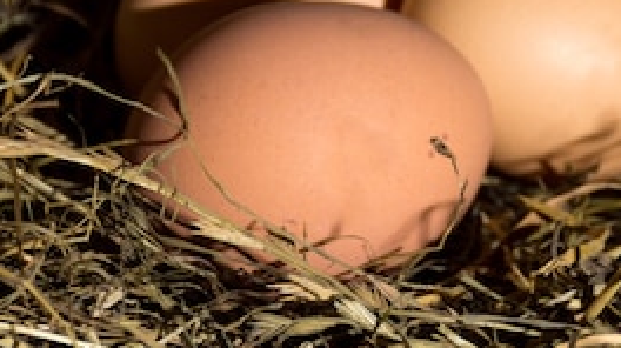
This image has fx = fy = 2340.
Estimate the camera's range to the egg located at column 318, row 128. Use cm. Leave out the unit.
35.6
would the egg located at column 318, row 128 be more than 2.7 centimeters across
yes
